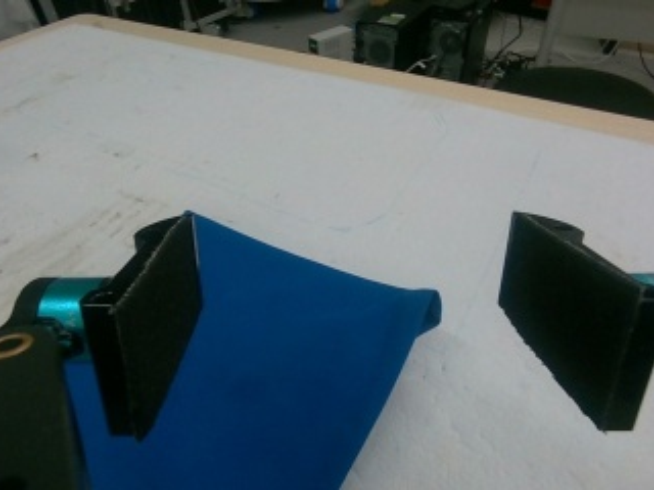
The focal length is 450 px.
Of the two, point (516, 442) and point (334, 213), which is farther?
point (334, 213)

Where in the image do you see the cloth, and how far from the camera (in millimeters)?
(283, 346), 213 millimeters

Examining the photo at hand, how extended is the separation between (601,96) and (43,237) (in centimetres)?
97.0

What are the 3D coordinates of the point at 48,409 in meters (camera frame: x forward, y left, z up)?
(0.052, 0.034, -0.020)

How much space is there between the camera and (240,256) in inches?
10.24

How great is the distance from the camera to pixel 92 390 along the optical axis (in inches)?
7.99

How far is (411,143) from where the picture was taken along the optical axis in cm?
35.5

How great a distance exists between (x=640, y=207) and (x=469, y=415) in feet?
0.639

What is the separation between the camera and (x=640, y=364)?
0.073 meters

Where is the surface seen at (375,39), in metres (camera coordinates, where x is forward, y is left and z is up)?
(1.565, -0.167, 0.722)

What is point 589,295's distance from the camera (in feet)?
0.259

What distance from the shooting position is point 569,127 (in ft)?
1.196

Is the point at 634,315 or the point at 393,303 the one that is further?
the point at 393,303

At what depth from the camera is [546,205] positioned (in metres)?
0.295

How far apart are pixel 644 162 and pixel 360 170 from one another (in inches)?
7.96

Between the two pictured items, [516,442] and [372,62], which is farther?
[372,62]

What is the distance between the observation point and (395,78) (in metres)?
0.450

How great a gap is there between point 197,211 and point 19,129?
241mm
